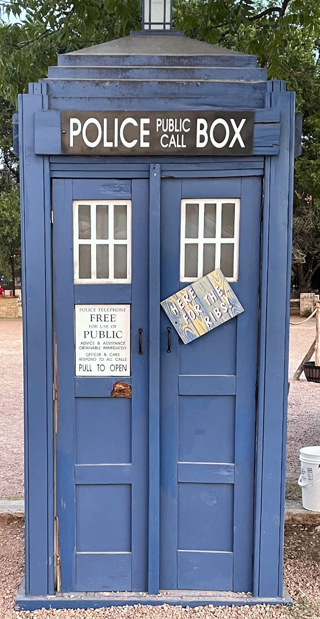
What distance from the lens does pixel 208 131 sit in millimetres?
3141

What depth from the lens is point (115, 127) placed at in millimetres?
3128

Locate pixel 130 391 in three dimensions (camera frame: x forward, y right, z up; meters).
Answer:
(3.27, -0.16, -0.44)

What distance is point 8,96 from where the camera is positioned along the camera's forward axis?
21.5 ft

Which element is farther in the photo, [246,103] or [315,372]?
[315,372]

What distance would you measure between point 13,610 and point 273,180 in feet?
8.82

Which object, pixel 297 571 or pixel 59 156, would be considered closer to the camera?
pixel 59 156

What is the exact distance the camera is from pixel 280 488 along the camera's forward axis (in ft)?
10.7

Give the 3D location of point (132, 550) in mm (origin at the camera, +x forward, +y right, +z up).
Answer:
(3306, -151, -1319)

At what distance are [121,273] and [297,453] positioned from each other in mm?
4182

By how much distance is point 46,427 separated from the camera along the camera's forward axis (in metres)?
3.23

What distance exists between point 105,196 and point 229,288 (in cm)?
81

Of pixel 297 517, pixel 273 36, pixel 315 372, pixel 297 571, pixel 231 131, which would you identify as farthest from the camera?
pixel 315 372

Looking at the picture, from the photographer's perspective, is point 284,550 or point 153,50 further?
point 284,550

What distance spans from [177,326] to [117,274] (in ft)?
1.38

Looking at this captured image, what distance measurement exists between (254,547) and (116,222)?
1.91 meters

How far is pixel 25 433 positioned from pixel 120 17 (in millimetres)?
3881

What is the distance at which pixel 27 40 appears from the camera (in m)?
6.23

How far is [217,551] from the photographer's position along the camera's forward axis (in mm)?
3313

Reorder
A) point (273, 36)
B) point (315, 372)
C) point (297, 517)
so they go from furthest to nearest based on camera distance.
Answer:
point (315, 372) → point (273, 36) → point (297, 517)

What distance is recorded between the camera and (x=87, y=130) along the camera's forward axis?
3.13 m

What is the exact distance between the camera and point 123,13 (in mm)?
5382

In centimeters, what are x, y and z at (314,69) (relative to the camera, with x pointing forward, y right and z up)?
(2098, 528, 820)
